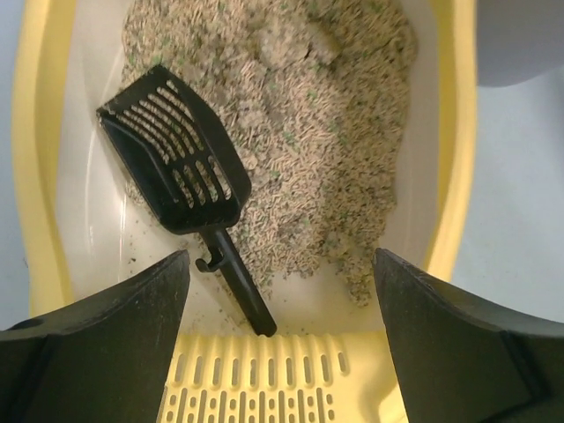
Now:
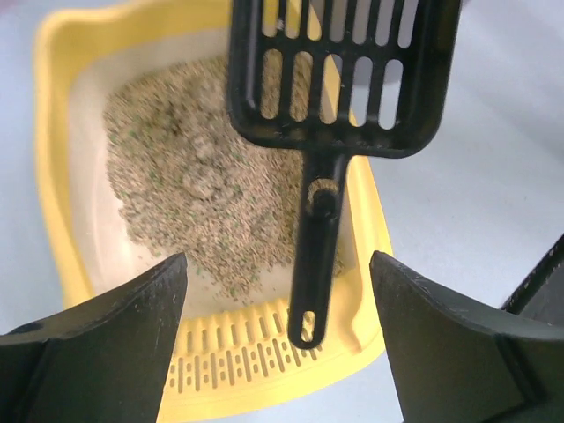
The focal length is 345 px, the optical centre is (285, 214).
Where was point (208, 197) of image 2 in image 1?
hidden
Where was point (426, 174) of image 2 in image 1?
[495, 214]
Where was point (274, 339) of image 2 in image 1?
[280, 390]
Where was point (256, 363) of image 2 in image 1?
[253, 413]
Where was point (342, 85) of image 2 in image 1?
moved
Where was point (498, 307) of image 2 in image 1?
hidden
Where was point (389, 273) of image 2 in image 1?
on the gripper
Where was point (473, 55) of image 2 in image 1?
out of view
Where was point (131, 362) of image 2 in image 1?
on the gripper
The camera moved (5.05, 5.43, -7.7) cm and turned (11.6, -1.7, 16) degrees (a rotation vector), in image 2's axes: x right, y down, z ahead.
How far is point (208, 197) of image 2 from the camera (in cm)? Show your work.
Same point in image 1: hidden, so can't triangulate
Estimated depth ~ 35.5 cm
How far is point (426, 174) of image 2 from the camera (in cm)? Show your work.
Same point in image 1: (495, 214)
Lens distortion: small
Corrected for the turn = (495, 214) rotated by (-11.6, 1.7, -16) degrees = (511, 223)
Disparity in x = 511 - 426 = 85 px
Pixels from centre = 511 - 285 = 226 px
Depth = (focal length * move right - pixels from centre * move ahead) / disparity = (345 * 5.05 - 226 * (-7.7)) / 85 = (1742.25 - (-1740.2)) / 85 = 3482.45 / 85 = 41.0 cm
